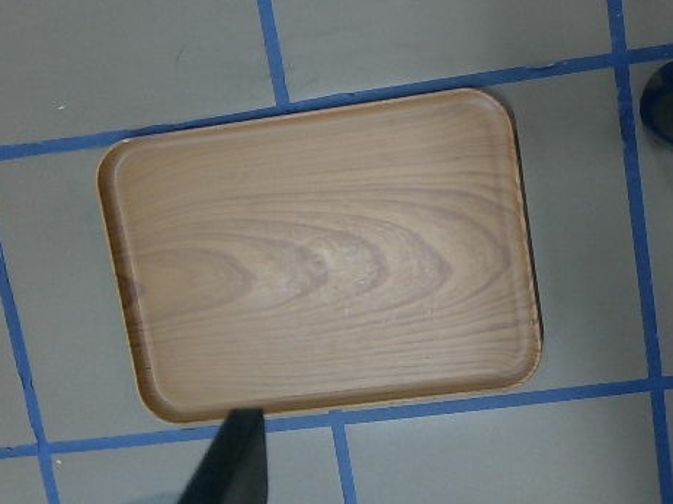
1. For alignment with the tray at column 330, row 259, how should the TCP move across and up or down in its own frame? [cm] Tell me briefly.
It's 7.5 cm to the left and 3.6 cm down.
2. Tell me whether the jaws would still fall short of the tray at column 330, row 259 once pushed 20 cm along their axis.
yes
